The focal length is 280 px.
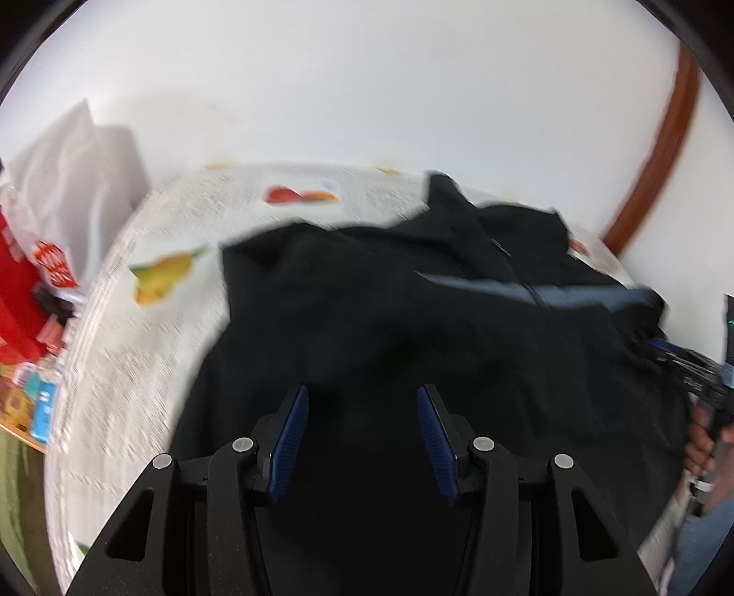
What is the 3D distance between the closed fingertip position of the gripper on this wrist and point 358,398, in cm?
1.9

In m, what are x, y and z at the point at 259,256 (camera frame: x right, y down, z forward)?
(-0.076, -0.045, 0.192)

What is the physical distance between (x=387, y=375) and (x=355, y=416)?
0.097 ft

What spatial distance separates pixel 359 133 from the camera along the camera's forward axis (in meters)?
0.325

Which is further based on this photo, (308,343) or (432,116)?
(432,116)

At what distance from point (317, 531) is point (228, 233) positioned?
0.814ft

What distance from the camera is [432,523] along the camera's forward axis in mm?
112

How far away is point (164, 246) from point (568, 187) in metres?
0.658

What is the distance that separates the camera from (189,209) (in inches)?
9.92

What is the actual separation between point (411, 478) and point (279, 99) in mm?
410

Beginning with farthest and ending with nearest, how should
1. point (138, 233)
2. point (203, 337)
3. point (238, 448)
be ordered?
point (138, 233) → point (203, 337) → point (238, 448)

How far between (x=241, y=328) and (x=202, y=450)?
76 millimetres

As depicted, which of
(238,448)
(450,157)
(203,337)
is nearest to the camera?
(238,448)

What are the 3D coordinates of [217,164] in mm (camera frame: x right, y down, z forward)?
(-210, -221, 321)

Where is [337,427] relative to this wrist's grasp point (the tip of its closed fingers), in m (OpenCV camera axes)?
(-0.013, 0.021, 0.007)

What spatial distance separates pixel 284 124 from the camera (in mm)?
298

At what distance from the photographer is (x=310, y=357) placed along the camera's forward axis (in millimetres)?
153

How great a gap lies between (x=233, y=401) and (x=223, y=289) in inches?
3.91

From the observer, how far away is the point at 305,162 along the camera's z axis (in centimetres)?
35.0

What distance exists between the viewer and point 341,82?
0.263 meters

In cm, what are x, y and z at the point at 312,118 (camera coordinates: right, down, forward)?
(-6.7, -26.3, 29.9)

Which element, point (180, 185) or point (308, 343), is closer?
point (308, 343)

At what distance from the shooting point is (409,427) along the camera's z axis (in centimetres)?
14.2

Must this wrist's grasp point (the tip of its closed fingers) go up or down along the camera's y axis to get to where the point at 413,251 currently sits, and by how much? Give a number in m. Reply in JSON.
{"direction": "up", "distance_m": 0.094}

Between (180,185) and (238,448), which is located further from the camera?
(180,185)

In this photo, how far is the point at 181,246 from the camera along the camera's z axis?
0.711ft

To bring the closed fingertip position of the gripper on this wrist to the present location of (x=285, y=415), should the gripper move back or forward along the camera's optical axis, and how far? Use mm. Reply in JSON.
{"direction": "back", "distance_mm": 38}
